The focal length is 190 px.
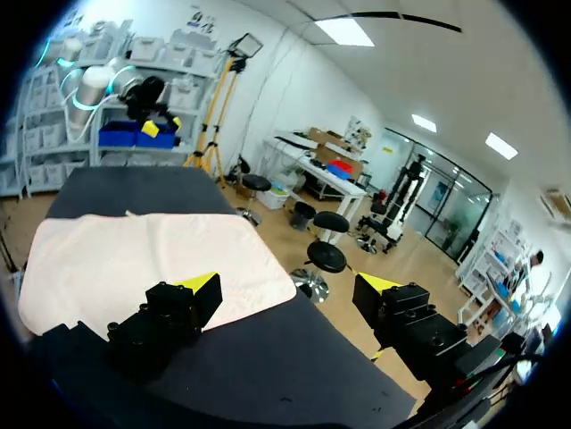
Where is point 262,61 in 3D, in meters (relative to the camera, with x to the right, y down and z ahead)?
(-0.332, -1.841, 1.736)

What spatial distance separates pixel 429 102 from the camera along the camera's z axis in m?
1.941

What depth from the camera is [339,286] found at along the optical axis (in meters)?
1.520

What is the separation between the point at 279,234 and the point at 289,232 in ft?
0.424

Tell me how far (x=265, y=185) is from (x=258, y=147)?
1.012 meters

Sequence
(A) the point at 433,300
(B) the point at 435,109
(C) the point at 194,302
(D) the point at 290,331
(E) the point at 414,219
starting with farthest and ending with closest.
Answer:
(E) the point at 414,219
(B) the point at 435,109
(A) the point at 433,300
(D) the point at 290,331
(C) the point at 194,302

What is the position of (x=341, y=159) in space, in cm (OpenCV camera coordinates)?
(77.3, -79.2, 268.6)

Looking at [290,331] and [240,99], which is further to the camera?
[240,99]

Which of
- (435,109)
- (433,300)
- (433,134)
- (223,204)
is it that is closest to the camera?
(223,204)

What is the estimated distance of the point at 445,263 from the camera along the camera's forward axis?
2824 millimetres

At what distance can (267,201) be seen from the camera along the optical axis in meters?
2.145

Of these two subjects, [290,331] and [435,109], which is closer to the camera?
[290,331]

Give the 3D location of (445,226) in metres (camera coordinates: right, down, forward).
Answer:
(3.572, 0.329, 3.210)

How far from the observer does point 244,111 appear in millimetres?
2032

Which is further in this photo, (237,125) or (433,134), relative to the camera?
(433,134)

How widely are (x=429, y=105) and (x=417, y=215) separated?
8.543 ft

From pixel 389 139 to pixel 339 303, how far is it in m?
4.334

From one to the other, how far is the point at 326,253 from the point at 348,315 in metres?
0.543

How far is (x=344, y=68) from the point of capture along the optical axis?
2.402 metres

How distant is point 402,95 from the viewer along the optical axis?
229.1cm

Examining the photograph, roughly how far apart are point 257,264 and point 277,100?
239.3 cm

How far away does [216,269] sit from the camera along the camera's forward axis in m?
0.386

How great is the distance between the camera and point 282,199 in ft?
7.287
